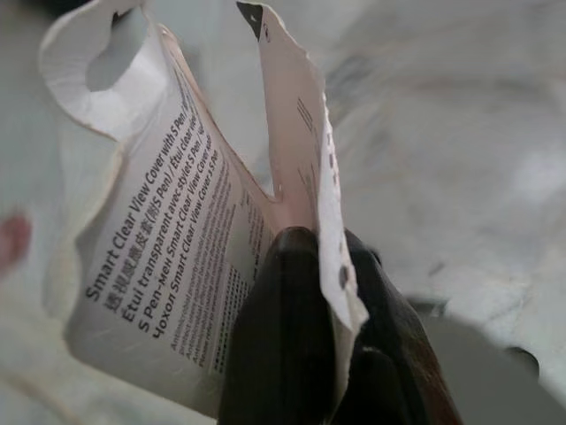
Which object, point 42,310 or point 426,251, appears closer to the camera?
point 426,251

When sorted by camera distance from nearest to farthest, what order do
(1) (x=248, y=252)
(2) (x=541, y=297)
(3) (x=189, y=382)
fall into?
(3) (x=189, y=382) → (1) (x=248, y=252) → (2) (x=541, y=297)

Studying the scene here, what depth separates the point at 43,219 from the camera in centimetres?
81.0

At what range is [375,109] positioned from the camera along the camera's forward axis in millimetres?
694

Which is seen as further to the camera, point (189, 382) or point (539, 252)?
point (539, 252)

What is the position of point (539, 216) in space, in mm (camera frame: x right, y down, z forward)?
(453, 9, 632)

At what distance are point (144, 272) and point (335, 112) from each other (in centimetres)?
66.8

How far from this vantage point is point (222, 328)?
0.079m

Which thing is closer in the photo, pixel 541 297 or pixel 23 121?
pixel 541 297

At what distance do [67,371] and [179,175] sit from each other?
906 mm

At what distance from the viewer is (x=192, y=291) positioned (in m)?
0.077

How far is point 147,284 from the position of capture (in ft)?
0.223

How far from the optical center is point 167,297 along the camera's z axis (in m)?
0.071

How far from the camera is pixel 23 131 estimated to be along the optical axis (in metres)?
0.846

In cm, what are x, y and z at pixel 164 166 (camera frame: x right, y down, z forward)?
(-2.7, -1.0, 8.1)

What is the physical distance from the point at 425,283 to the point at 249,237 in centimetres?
59.6

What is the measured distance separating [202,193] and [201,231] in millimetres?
11

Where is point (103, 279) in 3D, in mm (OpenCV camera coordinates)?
(-31, 12, 61)

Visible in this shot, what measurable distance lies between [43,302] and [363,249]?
36.63 inches

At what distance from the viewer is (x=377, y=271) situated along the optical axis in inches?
2.78

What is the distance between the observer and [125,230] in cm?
6.7

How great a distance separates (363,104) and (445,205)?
24.6 cm

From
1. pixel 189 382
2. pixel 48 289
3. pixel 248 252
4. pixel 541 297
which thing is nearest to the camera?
pixel 189 382
